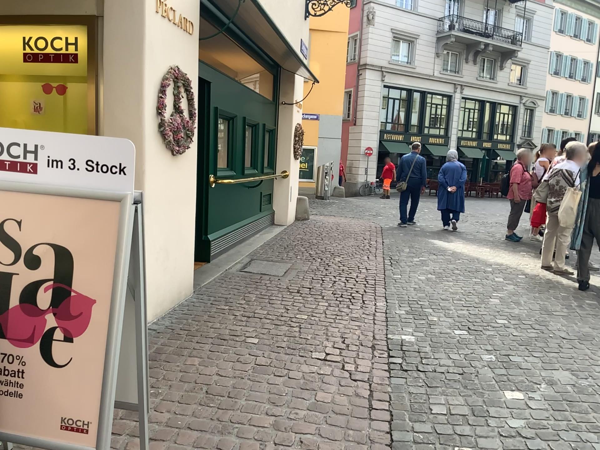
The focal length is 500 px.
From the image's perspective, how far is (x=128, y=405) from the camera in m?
1.97

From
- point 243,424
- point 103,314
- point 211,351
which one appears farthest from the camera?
point 211,351

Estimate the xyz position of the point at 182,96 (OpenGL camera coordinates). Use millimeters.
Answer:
(-874, 1005, -3887)

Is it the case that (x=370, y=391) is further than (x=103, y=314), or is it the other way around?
(x=370, y=391)

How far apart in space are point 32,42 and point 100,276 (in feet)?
8.44

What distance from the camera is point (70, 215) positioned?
170 centimetres

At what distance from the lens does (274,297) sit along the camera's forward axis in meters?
4.66

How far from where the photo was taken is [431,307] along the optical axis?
4.56 m

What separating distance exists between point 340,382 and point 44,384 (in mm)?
1772

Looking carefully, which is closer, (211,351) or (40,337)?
(40,337)

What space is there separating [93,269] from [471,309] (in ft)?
12.0

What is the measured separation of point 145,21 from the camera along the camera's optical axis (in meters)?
3.34

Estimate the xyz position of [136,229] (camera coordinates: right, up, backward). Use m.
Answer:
(-0.55, -0.02, -1.74)

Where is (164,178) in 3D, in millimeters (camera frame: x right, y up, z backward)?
(-979, 352, -3729)

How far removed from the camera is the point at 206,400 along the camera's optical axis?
2645 mm

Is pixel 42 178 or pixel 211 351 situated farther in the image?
pixel 211 351

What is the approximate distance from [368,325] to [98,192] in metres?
2.80

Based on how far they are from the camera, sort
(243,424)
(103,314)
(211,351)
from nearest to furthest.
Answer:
(103,314) < (243,424) < (211,351)

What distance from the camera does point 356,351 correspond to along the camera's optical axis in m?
3.49

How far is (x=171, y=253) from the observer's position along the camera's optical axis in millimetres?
3930

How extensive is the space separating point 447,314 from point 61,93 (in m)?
3.61

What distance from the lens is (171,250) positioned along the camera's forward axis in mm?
3926

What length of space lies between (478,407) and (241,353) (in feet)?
4.86
